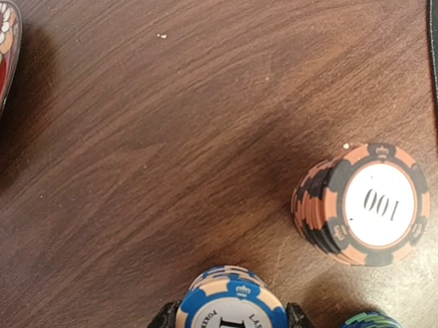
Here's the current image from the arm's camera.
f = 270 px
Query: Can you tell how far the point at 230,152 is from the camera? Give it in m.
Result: 0.120
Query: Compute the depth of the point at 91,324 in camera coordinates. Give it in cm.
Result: 11.6
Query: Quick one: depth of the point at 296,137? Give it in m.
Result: 0.118
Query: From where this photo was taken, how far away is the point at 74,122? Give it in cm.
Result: 13.1
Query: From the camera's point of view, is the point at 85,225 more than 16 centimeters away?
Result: No
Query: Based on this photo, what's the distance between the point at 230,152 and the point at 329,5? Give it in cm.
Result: 10.3
